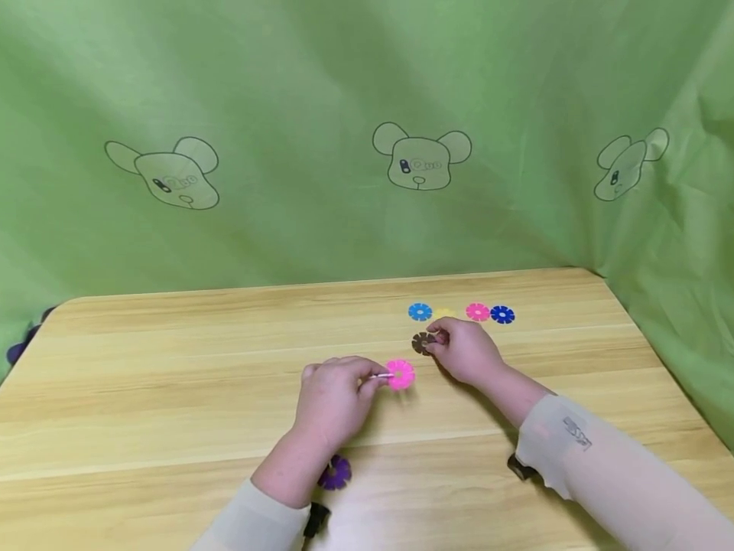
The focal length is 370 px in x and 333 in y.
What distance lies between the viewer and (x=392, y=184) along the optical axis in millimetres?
526

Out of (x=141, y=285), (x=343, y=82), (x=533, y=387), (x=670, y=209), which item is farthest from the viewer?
(x=141, y=285)

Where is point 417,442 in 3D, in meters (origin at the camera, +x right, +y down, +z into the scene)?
(0.069, 0.249, 0.494)

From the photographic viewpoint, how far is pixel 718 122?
1.374 ft

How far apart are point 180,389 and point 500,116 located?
597 mm

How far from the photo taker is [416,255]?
0.68 meters

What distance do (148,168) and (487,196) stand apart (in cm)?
44.1

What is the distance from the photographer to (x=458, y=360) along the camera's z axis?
0.49 m

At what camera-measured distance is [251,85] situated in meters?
0.39

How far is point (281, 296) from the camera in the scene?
0.67m

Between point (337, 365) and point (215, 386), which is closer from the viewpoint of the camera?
point (337, 365)

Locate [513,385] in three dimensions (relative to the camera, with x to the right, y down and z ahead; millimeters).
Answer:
(180, 150, 445)

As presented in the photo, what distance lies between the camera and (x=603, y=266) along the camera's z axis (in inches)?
26.88

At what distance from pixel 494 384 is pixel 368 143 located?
0.37m

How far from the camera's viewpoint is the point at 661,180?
50.5 cm

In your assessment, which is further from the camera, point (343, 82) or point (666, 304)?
point (666, 304)

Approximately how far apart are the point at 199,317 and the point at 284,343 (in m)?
0.16

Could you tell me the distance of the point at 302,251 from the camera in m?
0.64

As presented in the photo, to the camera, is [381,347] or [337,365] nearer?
[337,365]

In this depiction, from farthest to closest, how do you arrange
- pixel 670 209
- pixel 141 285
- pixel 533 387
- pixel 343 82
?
pixel 141 285 > pixel 670 209 > pixel 533 387 > pixel 343 82

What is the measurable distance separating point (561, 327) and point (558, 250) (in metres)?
0.16

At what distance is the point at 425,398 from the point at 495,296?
0.26 m

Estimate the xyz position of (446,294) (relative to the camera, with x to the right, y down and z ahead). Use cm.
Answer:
(14.7, 3.9, 67.6)
